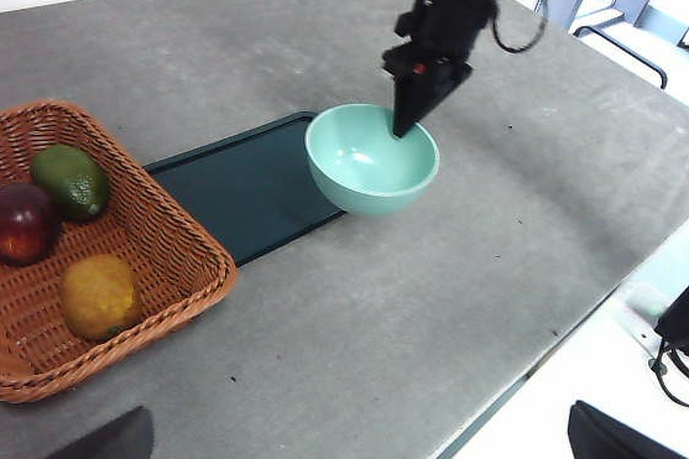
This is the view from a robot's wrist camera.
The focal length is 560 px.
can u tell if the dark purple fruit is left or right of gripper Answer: left
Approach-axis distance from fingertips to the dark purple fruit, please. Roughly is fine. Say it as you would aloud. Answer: thirty-three centimetres
